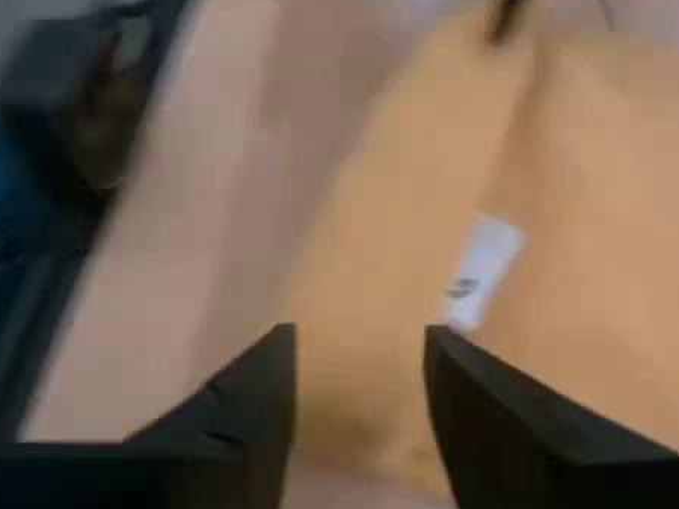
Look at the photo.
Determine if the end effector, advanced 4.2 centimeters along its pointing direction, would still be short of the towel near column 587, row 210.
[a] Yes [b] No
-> [a]
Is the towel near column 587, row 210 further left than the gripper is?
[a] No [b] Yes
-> [a]
